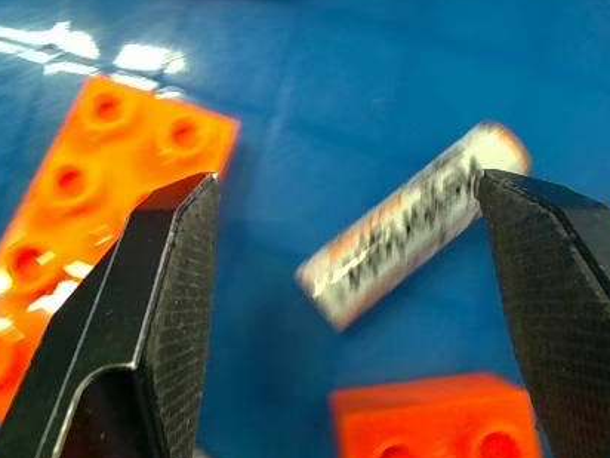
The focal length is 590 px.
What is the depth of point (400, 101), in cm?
12.7
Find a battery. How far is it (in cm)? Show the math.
Position in the image: (357, 269)
Edges: (314, 303), (516, 138)
Size in the image = √((516 − 314)² + (303 − 138)²) = 261 px
True size ≈ 5.2 cm
Depth = focal length × true size / size in the image = 590 × 5.2 / 261 = 11.8 cm
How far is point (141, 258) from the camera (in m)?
0.073
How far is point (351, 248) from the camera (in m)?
0.113
